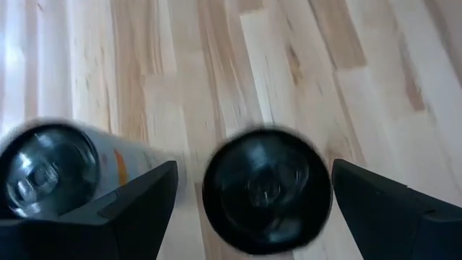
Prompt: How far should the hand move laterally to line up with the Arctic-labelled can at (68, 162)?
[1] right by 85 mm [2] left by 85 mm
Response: [2] left by 85 mm

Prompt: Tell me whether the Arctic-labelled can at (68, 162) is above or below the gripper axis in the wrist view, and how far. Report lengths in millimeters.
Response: Up by 6 mm.

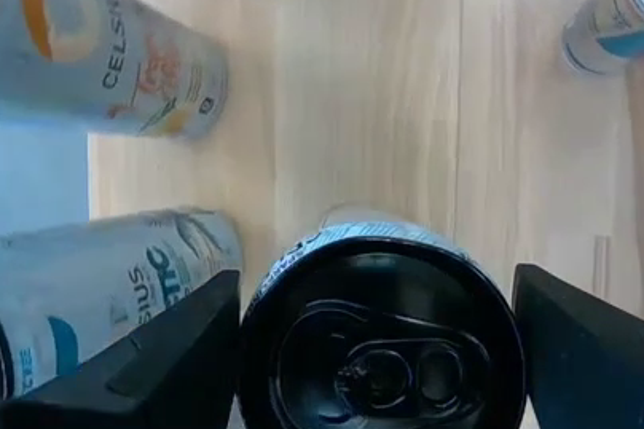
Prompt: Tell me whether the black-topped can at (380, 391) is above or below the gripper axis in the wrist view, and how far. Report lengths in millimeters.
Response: Down by 7 mm.

